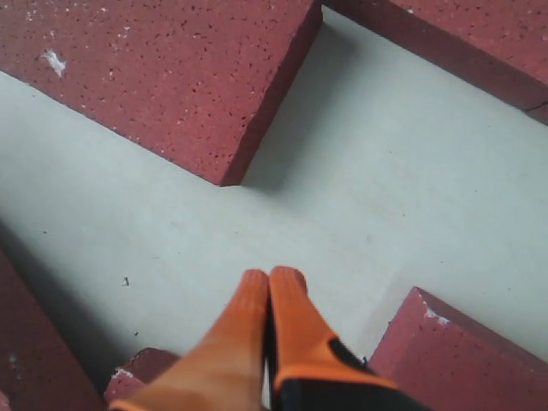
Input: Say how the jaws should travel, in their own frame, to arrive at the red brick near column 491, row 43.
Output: Head 0.107m right, 0.065m up and 0.113m forward.
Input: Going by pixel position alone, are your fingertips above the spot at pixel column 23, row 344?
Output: Yes.
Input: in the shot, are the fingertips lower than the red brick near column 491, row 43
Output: Yes.
